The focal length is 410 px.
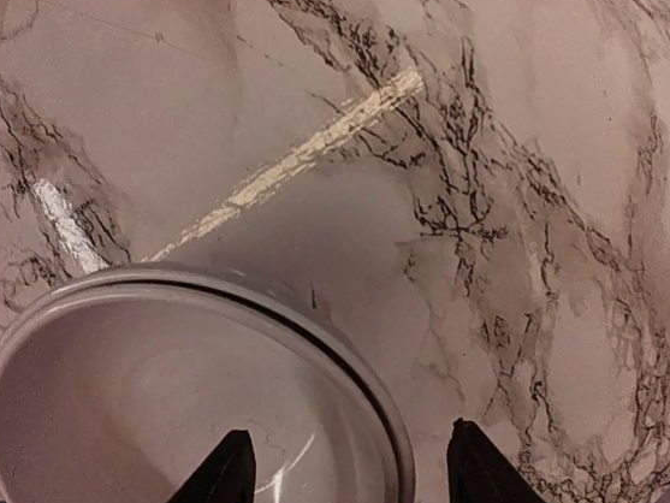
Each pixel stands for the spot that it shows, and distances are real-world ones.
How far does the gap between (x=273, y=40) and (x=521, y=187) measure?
4.27 inches

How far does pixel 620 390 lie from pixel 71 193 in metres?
0.26

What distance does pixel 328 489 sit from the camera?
150mm

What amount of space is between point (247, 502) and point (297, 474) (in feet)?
0.23

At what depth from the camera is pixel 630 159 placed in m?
0.15

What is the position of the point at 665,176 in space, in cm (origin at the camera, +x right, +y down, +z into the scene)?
(16.1, -3.5, 15.5)

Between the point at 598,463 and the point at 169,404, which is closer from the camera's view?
the point at 169,404

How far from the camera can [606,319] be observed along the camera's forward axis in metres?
0.16

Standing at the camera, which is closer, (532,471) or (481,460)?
(481,460)

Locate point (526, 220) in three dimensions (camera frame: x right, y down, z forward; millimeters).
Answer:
(75, -12, 150)

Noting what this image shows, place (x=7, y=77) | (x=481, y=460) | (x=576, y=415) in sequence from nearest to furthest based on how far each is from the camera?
(x=481, y=460) → (x=7, y=77) → (x=576, y=415)

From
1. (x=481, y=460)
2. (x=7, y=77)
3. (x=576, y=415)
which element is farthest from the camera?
(x=576, y=415)

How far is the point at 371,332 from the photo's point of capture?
0.493ft

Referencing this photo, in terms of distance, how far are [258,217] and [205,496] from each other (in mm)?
96

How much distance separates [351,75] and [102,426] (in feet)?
0.54

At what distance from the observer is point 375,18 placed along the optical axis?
137 millimetres

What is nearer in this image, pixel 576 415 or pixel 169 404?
pixel 169 404

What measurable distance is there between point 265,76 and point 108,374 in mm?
124

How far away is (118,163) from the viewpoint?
0.14m

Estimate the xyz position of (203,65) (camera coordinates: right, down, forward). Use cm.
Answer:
(-4.8, -6.6, 13.4)

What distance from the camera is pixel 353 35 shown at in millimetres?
137

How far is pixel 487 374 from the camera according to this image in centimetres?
15.7

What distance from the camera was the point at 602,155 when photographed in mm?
150
